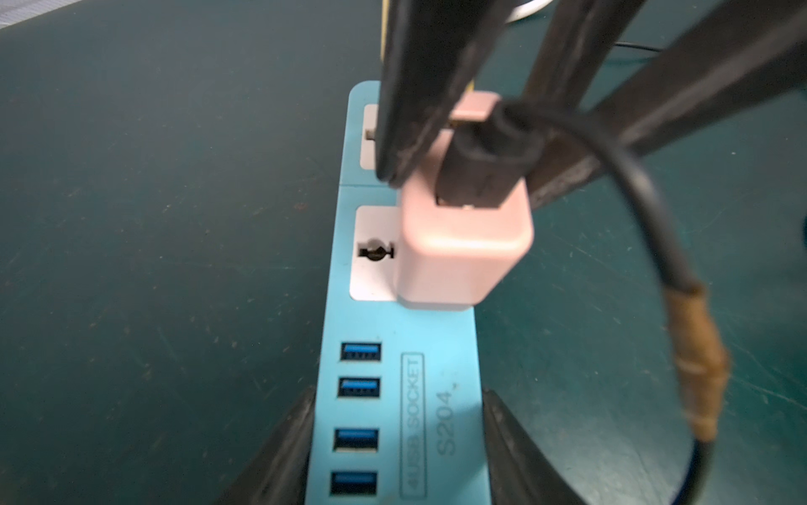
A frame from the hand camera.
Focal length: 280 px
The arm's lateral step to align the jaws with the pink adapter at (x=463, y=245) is 1.4 centimetres to the right.
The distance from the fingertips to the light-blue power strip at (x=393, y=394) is 1.3 centimetres.
